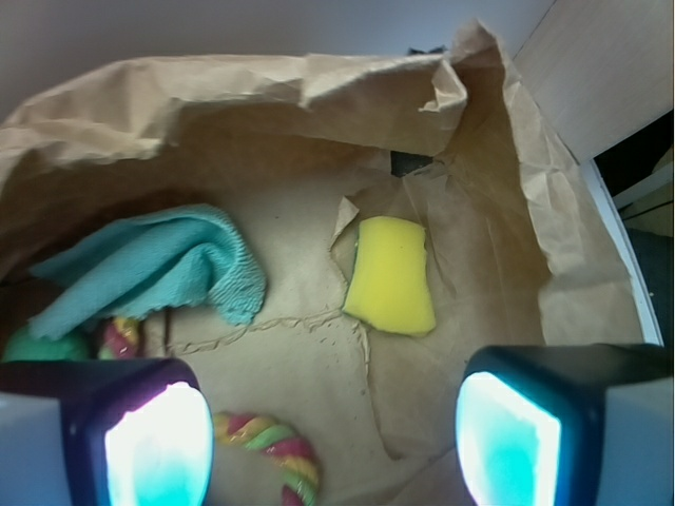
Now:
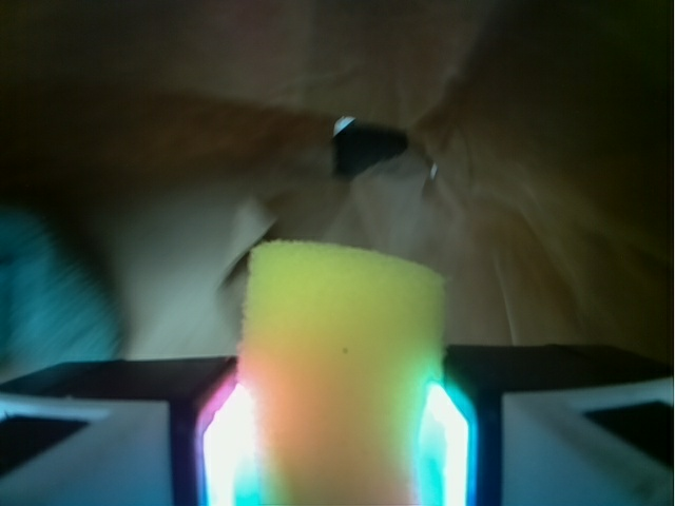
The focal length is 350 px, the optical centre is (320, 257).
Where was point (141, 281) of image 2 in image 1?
[272, 248]
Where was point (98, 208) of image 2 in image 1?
[244, 203]
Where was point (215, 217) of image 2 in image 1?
[315, 206]
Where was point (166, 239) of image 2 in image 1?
[285, 221]
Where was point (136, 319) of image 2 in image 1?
[271, 271]
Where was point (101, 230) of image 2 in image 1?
[246, 217]
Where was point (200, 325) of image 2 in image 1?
[310, 273]
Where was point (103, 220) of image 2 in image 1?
[247, 211]
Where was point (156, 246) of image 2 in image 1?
[280, 225]
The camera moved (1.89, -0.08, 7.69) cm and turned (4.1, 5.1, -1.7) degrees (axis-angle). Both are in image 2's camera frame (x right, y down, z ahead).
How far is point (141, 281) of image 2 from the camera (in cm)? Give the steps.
In image 1: (272, 248)
Lens distortion: small
Corrected for the turn = (272, 248) rotated by (-4.1, -5.1, 1.7) degrees = (240, 271)
Disparity in x = 240 - 141 = 99 px
Pixels from centre = 240 - 320 = -80 px
Depth = (focal length * move right - pixels from centre * move ahead) / disparity = (350 * 1.89 - (-80) * 7.69) / 99 = (661.5 - (-615.2)) / 99 = 1276.7 / 99 = 12.9 cm
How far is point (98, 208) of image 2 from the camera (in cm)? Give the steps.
In image 1: (244, 203)
Lens distortion: too large to triangulate
Estimated depth ~ 12.1 cm
